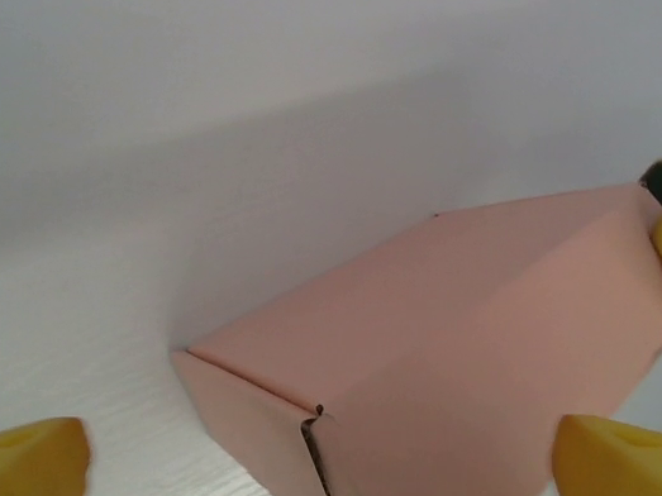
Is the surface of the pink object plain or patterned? Plain, with no pattern
Order point x=581, y=13 and the box seen at x=443, y=361 by distance to the camera: which is closest? Answer in JSON. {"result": "box seen at x=443, y=361"}
Could you estimate how far point x=527, y=339 is from the camera, in centimetres? Round it. Answer in JSON. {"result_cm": 12}
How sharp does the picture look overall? It is rather soft and grainy, with the yellow fingertips at the bottom corners blurred.
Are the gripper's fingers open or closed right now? Open
